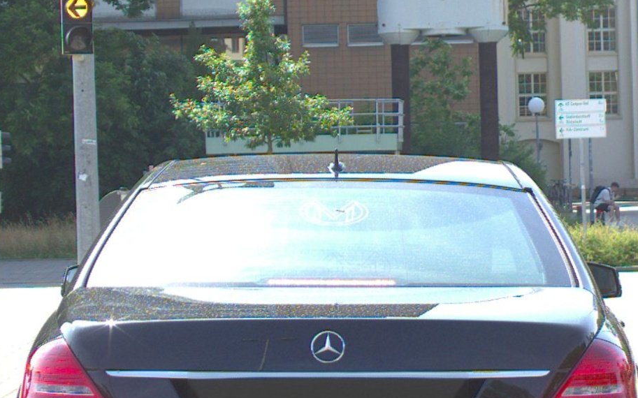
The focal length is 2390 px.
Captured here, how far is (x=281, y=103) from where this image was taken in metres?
48.2

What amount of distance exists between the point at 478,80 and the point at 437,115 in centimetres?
495

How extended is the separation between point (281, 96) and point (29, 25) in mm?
13762

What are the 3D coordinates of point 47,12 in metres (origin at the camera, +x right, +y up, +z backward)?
(-6.77, 4.62, -59.95)

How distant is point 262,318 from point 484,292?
77 centimetres

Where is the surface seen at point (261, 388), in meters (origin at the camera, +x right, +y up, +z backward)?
(-0.15, -0.48, -6.07)

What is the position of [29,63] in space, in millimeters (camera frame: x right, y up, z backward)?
(-7185, 3341, -59790)

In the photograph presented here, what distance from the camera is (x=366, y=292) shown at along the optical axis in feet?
21.1

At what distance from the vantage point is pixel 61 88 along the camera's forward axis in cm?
6331

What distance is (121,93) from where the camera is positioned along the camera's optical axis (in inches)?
2399

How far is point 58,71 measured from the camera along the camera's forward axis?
63582 millimetres

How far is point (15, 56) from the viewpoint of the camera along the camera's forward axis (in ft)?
197

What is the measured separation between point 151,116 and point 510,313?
56156 millimetres

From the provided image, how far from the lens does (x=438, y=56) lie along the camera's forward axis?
243 ft

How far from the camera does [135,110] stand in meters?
62.1

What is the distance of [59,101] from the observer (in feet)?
197
